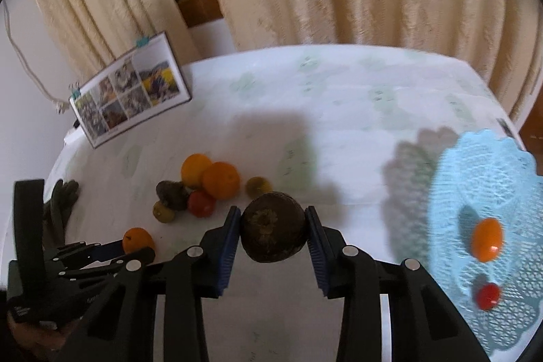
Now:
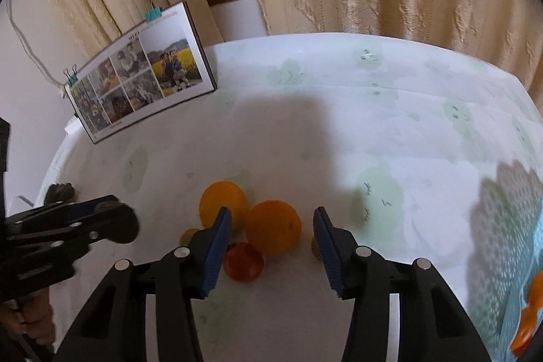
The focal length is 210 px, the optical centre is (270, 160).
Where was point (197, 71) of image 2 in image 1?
[176, 85]
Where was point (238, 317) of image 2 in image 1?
hidden
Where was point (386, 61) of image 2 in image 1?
[323, 64]
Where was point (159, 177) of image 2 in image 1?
[149, 163]
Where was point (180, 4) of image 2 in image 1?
[162, 34]
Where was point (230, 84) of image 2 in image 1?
[202, 94]
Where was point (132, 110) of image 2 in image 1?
[127, 118]
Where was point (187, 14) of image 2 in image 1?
[168, 41]
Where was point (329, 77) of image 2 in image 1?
[274, 82]
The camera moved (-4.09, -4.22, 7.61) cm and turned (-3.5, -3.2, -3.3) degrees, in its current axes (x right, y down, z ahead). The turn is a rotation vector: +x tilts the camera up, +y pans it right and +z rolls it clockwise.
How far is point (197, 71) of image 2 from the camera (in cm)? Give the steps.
Match in image 1: (176, 85)
Lens distortion: too large to triangulate
Depth ≈ 26.2 cm
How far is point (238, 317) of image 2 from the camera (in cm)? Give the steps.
Match in image 1: hidden, so can't triangulate
Depth ≈ 12.0 cm
